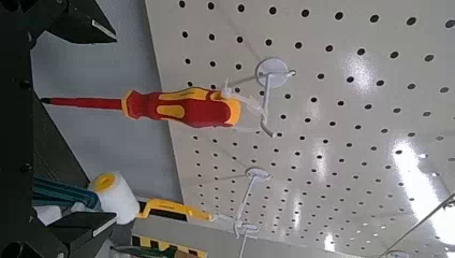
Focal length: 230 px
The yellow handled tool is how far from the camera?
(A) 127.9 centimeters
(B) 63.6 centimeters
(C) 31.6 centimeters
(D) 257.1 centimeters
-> C
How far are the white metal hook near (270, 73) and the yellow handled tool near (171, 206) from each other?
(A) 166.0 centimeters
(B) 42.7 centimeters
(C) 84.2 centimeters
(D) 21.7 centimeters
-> D
